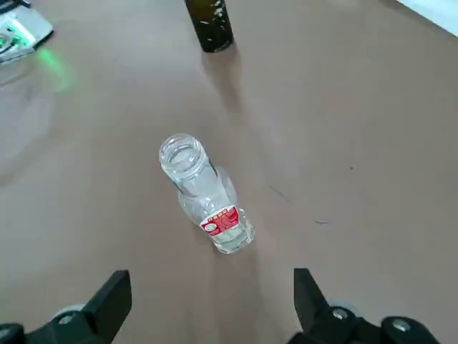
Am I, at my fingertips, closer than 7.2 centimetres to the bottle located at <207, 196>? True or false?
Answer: false
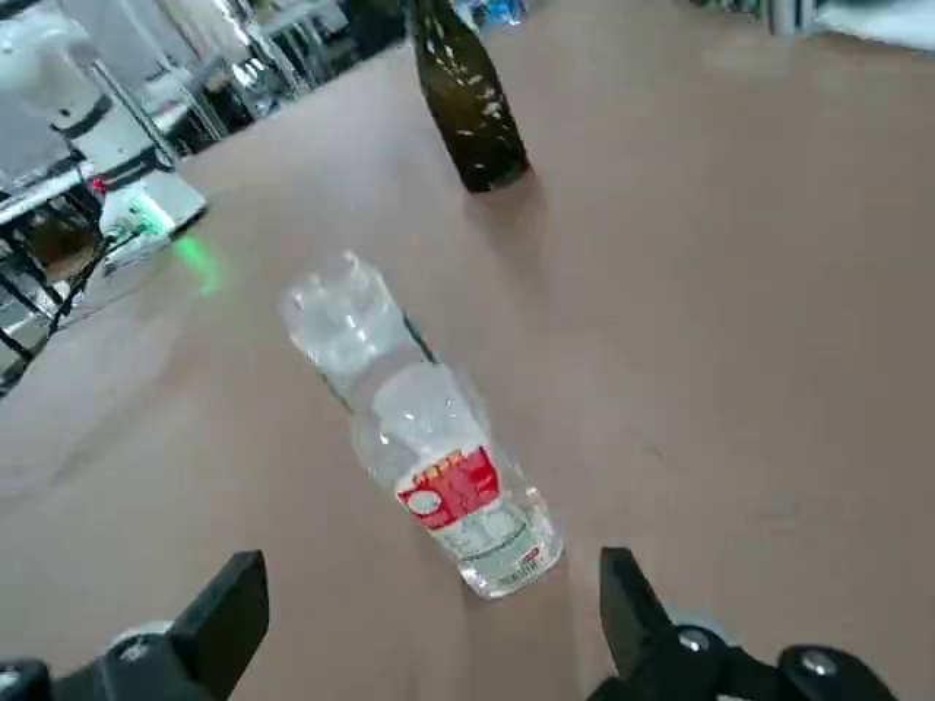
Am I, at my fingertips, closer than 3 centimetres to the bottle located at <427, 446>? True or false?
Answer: false
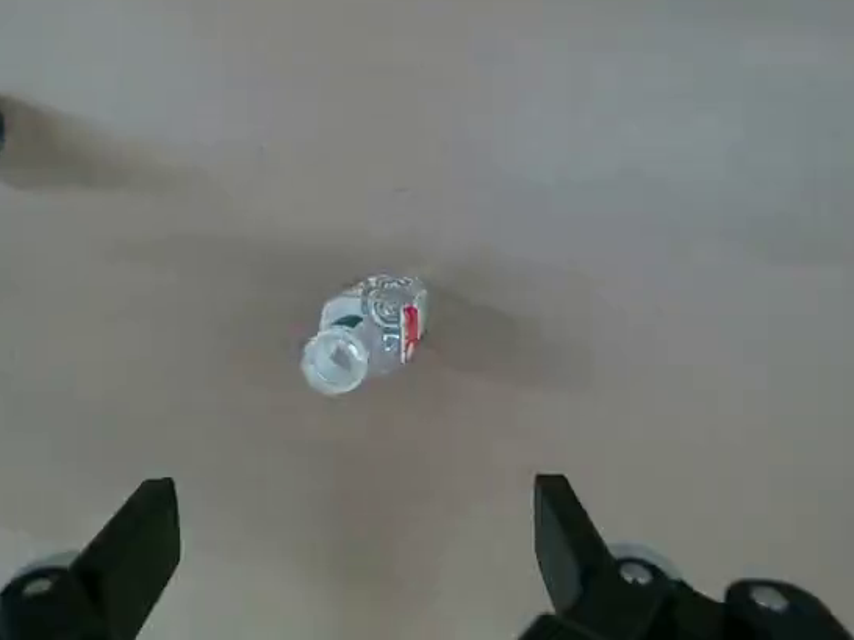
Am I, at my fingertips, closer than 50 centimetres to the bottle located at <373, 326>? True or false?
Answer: true
